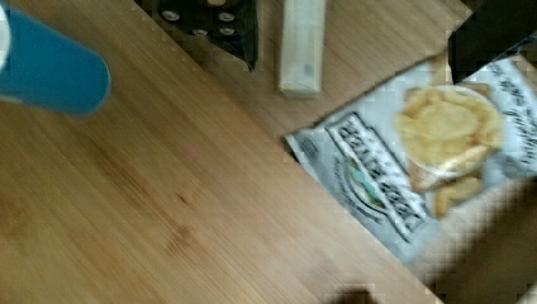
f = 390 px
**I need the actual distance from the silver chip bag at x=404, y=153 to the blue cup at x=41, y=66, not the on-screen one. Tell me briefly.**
That's roughly 22.7 cm.

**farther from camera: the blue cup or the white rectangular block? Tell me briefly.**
The white rectangular block is deeper.

